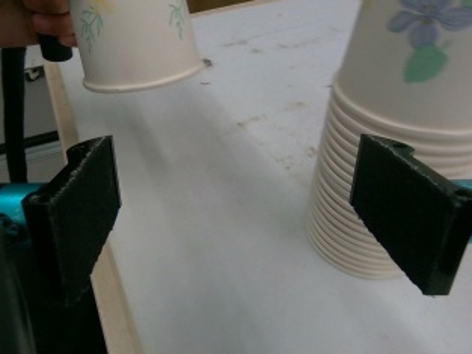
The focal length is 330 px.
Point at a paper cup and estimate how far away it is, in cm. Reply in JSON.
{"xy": [133, 26], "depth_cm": 15.6}
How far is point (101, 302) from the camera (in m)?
0.184
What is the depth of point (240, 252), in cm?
20.2
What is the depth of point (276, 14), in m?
0.535
